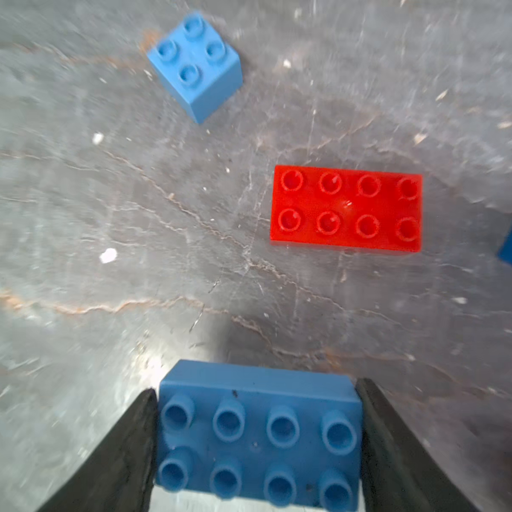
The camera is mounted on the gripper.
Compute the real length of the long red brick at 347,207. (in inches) Around 2.6in, longest side.
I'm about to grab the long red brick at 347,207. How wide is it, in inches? roughly 1.3in
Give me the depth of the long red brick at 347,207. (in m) Approximately 0.125m.
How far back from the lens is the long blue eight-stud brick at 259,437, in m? Depth: 0.091m.
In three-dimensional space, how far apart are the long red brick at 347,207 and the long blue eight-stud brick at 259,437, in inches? Roughly 3.5in in a straight line.
